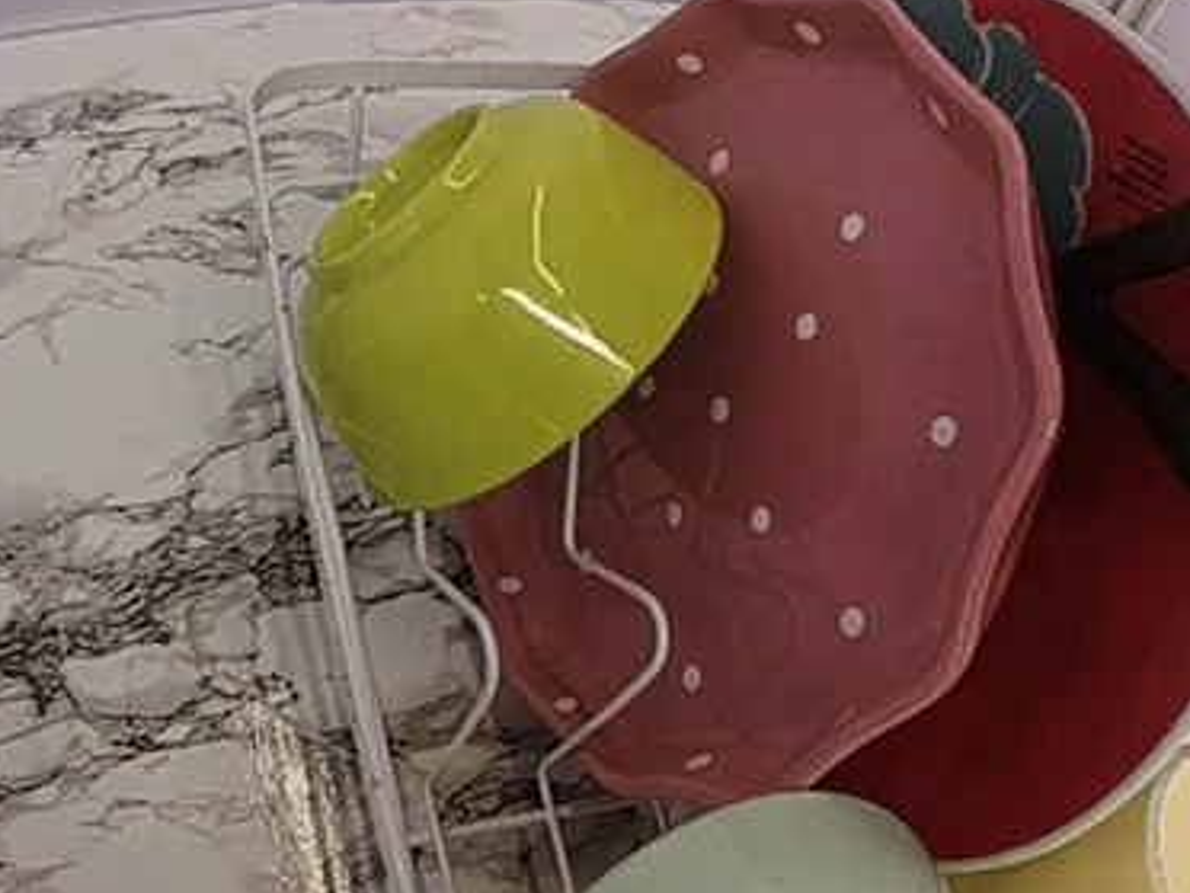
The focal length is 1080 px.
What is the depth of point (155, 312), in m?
0.37
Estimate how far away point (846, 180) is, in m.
0.22
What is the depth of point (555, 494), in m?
0.28
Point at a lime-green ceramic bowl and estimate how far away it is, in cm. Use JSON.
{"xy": [510, 276], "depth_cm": 21.5}
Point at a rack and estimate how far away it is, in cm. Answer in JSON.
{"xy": [487, 814], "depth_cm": 29.8}
